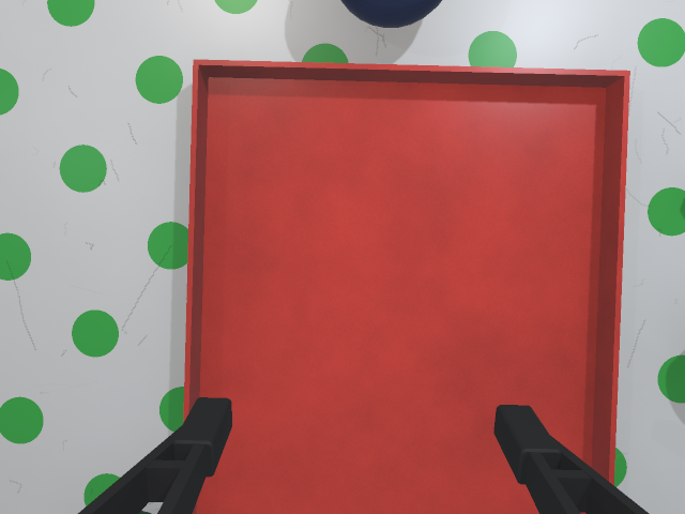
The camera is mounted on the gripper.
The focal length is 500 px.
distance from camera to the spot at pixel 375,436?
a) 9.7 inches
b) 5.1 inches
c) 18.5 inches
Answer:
a)
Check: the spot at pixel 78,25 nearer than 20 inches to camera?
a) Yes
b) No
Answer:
a)
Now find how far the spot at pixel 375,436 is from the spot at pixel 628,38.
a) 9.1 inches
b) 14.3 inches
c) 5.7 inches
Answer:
a)
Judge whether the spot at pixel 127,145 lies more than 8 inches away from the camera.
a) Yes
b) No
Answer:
a)
